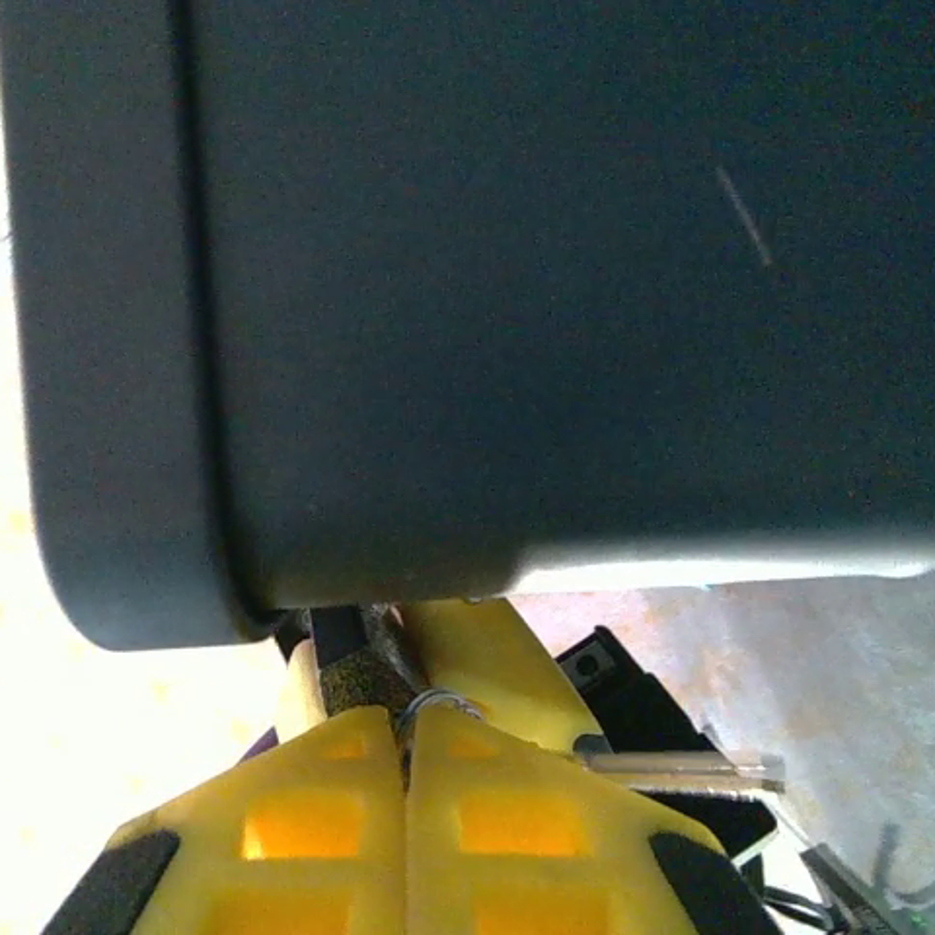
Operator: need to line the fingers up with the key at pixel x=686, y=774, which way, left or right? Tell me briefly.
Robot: It's right for the key at pixel x=686, y=774.
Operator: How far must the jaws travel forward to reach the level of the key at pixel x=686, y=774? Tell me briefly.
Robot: About 4.3 cm.
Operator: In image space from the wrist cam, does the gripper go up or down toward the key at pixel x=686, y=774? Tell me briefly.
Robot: Down.
